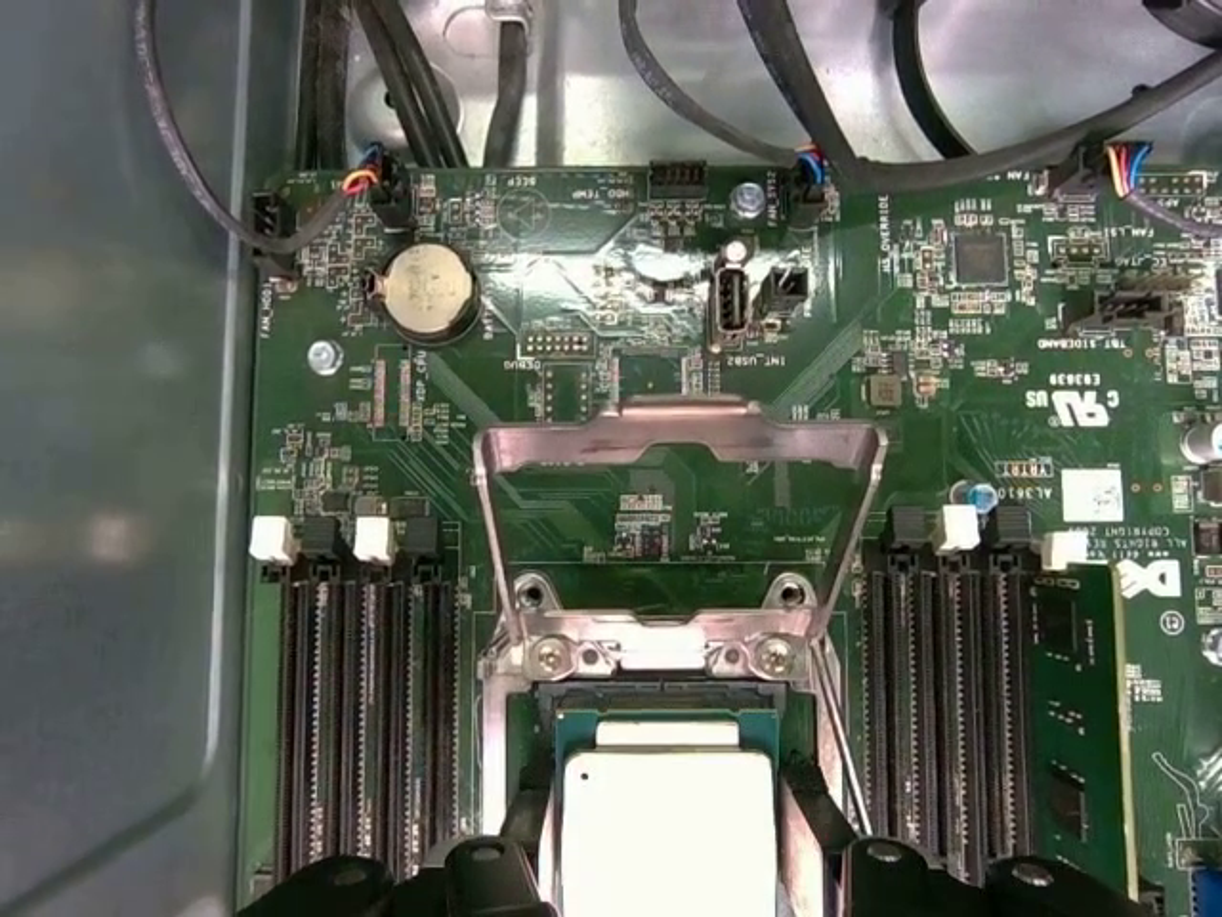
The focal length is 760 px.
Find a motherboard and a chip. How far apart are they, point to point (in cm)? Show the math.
Motherboard: pixel (1024, 333), depth ≈ 16.7 cm
Chip: pixel (982, 266), depth ≈ 16.7 cm
Gap across the image ≈ 1.8 cm
Depth gap = 16.7 - 16.7 = 0.0 cm
Distance = sqrt(gap across the image^2 + depth gap^2) = sqrt(1.8^2 + 0.0^2) = 1.8 cm
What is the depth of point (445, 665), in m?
0.16
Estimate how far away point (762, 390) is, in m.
0.17
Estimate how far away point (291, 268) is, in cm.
16.9
